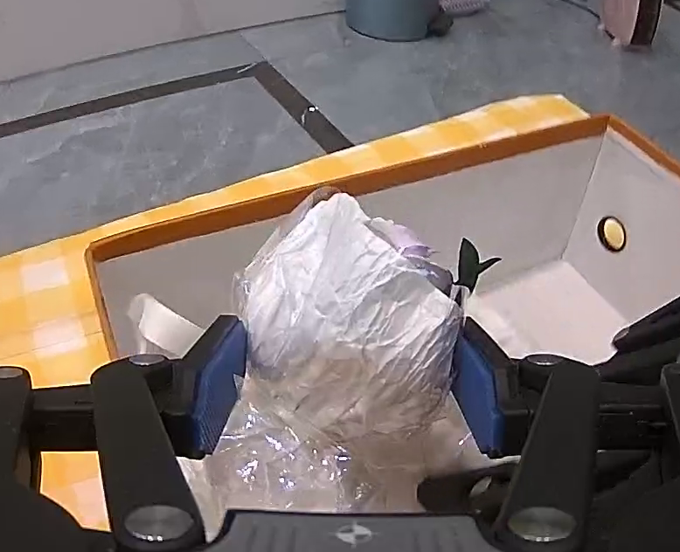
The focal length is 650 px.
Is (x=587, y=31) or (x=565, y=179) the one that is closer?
(x=565, y=179)

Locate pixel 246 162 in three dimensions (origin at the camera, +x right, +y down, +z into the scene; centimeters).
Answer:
(-16.6, -20.0, 115.2)

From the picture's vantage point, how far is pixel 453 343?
139 mm

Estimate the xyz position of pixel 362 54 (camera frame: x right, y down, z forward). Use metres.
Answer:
(0.052, -0.519, 1.487)

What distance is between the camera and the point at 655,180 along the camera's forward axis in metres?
0.339

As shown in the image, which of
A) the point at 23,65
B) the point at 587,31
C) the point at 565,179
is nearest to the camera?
the point at 565,179

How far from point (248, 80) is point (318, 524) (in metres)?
1.385

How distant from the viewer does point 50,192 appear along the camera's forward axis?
105.7 centimetres

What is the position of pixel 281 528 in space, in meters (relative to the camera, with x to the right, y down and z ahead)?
(-0.006, 0.027, 0.067)

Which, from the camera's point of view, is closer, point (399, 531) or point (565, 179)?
point (399, 531)

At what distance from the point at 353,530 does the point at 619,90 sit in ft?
5.248

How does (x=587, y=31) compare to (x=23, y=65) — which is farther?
(x=587, y=31)

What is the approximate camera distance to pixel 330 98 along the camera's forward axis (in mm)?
1331

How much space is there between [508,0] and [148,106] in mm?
1171

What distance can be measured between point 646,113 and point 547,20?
20.52 inches

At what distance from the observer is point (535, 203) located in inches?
14.86

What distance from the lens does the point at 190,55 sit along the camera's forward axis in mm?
1436

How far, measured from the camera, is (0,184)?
3.480 ft

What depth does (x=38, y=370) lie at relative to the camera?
0.322 m

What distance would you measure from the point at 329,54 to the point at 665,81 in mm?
873

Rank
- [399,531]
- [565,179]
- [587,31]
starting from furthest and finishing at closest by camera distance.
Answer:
[587,31]
[565,179]
[399,531]

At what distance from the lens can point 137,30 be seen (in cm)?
142.6

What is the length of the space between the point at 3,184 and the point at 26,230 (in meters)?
0.144
